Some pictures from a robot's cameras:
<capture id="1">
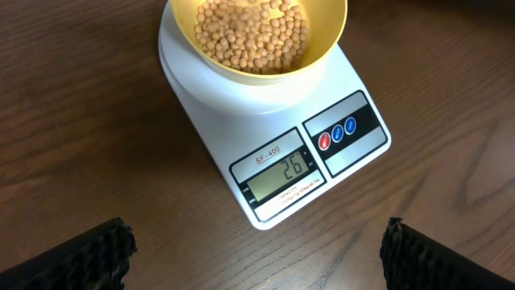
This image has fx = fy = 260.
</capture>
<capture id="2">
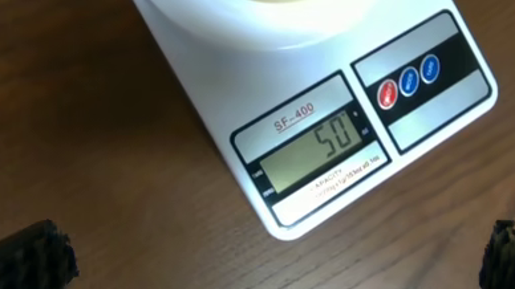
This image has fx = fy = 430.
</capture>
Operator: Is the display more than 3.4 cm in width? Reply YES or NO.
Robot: NO
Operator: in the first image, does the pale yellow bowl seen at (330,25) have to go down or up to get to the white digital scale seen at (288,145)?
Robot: down
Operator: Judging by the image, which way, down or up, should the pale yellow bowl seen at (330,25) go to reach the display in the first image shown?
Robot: down
